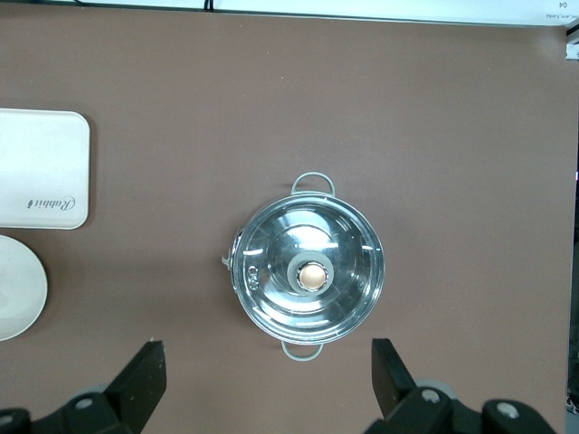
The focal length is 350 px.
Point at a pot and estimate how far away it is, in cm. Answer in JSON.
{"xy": [308, 269], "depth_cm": 50.7}
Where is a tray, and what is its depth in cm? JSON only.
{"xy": [41, 181], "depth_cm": 65.0}
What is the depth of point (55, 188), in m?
0.652
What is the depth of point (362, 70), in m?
0.678
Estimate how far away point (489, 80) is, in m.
0.691
